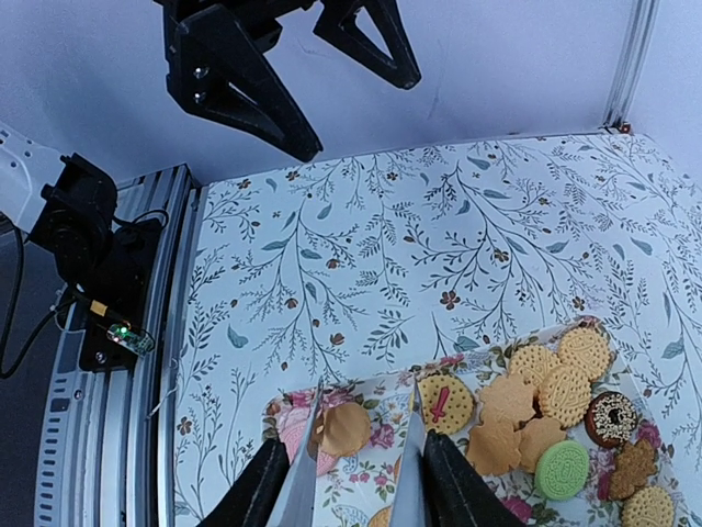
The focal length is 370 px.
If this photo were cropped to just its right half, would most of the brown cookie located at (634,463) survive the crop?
yes
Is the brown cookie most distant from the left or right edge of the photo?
left
